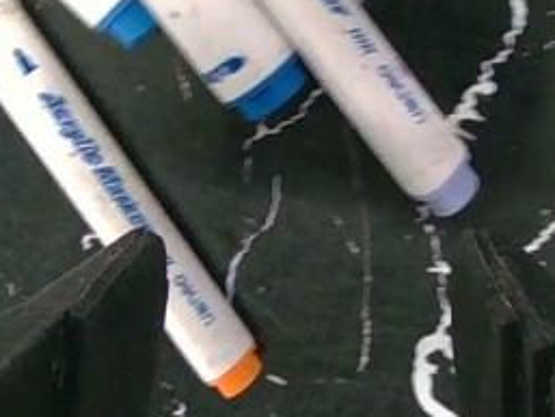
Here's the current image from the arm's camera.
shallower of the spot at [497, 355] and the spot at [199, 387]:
The spot at [497, 355].
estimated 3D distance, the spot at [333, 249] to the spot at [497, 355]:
81 millimeters.
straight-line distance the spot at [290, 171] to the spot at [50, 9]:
53 millimeters.
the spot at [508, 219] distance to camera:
174 millimeters.
